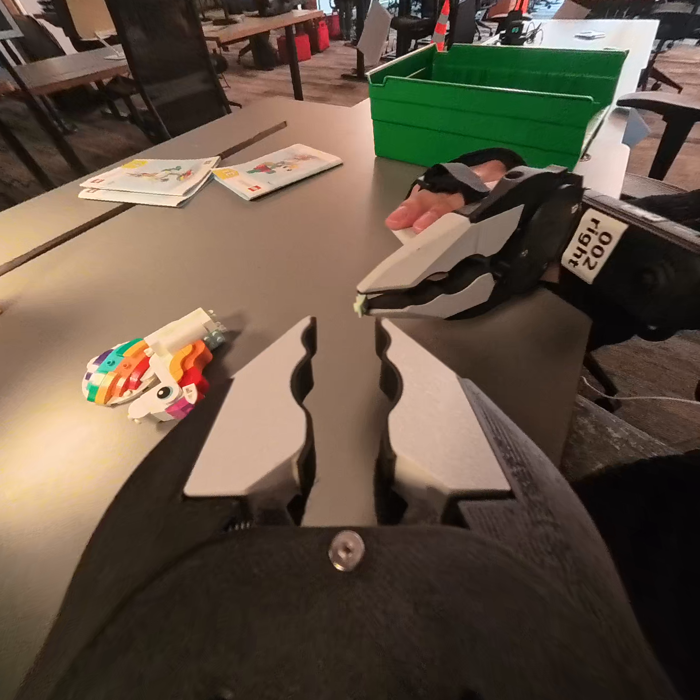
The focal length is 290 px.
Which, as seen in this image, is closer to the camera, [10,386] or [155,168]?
[10,386]

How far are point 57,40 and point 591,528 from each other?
594.7cm

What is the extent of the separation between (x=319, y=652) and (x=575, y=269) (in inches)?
9.65

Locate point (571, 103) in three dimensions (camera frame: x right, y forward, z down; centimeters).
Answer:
(23.1, 30.7, -25.7)

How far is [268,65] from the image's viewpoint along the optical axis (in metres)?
4.30

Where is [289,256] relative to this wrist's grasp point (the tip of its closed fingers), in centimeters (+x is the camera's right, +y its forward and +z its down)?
(-7.0, 18.6, -9.3)

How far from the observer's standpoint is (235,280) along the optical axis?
31.7cm

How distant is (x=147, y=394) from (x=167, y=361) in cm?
2.9

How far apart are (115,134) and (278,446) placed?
4.37 metres

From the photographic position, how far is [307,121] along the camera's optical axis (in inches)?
23.64

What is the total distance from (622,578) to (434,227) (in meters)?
0.27

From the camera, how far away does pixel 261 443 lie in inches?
2.89

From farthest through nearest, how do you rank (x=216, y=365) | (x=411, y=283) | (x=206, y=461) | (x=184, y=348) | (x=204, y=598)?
(x=216, y=365) > (x=184, y=348) > (x=411, y=283) > (x=206, y=461) > (x=204, y=598)

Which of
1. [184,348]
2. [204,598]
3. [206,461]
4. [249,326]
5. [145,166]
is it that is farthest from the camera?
[145,166]

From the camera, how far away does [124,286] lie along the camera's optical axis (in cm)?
32.0

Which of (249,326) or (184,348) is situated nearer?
(184,348)

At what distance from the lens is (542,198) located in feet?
0.55

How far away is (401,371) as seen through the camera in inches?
3.87

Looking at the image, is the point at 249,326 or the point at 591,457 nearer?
the point at 249,326

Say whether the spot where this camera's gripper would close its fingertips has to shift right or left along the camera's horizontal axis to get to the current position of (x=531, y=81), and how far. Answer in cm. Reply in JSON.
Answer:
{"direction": "right", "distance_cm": 28.0}

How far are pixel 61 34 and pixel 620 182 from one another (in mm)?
6035

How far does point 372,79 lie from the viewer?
1.351 ft

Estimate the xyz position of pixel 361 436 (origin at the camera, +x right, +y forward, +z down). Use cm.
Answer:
(0.8, 20.9, 6.1)

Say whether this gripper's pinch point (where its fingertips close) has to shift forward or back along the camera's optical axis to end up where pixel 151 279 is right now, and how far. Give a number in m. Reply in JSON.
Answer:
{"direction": "forward", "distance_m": 0.173}

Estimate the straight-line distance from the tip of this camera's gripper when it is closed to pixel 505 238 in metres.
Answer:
0.10

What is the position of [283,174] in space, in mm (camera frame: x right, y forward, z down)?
(-102, 449, -268)

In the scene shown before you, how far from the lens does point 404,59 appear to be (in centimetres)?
44.7
